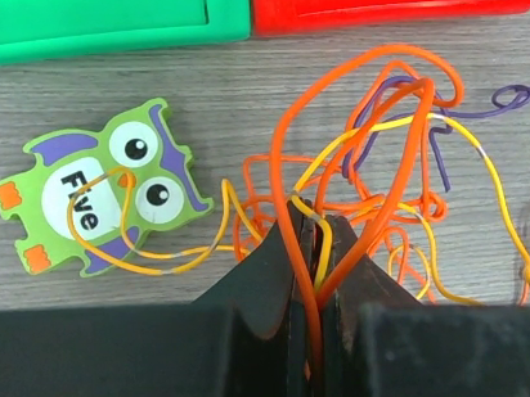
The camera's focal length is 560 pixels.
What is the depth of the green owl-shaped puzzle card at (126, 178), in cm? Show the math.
True size ≈ 6.4 cm
Opposite edges: (23, 226), (190, 150)
Size in pixels = √((190 - 23)² + (226 - 150)²) = 183 px
Depth = focal length × true size / size in pixels = 560 × 6.4 / 183 = 19.6 cm
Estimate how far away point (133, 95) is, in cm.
22.8
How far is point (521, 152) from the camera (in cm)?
25.7
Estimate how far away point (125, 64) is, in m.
0.229
